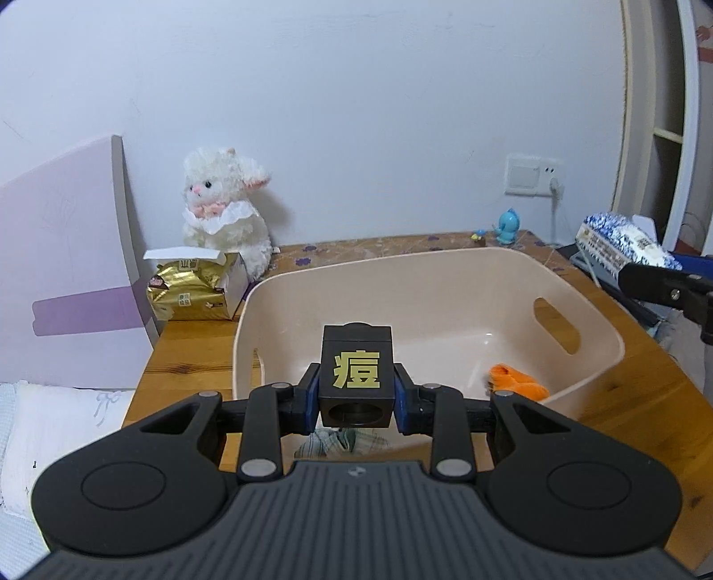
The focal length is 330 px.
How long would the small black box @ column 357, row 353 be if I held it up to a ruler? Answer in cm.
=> 4.6 cm
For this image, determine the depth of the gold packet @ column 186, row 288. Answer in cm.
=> 43.6 cm
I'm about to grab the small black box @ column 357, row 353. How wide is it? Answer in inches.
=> 1.2 in
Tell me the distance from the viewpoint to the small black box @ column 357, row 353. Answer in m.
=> 0.140 m
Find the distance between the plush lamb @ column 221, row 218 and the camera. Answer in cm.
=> 48.0 cm
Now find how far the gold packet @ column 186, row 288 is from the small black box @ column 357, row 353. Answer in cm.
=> 38.5 cm
